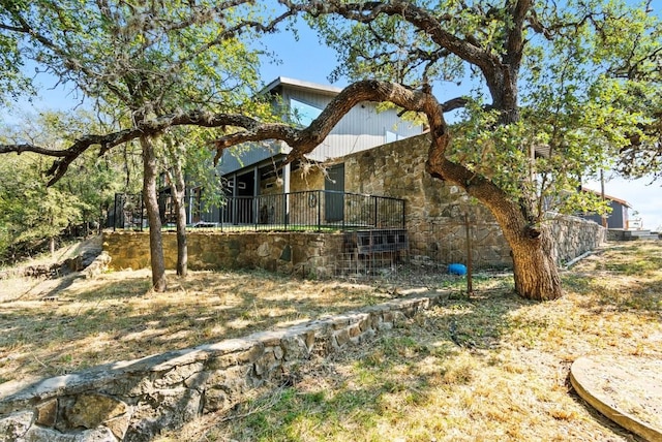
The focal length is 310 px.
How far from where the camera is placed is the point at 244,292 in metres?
5.24

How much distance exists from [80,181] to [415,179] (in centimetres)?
1436

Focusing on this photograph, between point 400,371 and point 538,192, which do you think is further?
point 538,192

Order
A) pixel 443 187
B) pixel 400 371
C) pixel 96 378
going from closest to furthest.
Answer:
pixel 96 378, pixel 400 371, pixel 443 187

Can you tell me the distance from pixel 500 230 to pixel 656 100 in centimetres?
347

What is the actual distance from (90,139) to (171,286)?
118 inches

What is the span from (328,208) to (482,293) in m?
6.55

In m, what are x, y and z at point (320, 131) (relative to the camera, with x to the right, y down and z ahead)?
(-0.13, -1.07, 3.68)

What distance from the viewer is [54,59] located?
153 inches

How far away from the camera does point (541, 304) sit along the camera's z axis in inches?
171

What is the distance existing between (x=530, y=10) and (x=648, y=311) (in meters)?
5.17

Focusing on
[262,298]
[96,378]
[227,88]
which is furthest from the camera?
[227,88]

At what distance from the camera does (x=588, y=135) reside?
12.3ft

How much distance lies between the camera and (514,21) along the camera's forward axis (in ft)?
16.5

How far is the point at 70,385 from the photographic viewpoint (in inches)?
72.3

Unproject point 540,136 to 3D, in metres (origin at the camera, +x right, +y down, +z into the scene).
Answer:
(2.56, -1.03, 3.75)

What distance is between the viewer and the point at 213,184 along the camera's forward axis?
6.55 meters

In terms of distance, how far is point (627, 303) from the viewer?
4.24 metres

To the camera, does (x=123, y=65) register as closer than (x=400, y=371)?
No

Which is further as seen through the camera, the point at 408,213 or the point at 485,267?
the point at 408,213

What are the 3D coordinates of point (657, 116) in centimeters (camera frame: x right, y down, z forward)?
(582, -187, 547)

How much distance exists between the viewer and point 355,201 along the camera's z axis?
9609 millimetres

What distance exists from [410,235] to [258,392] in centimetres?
641
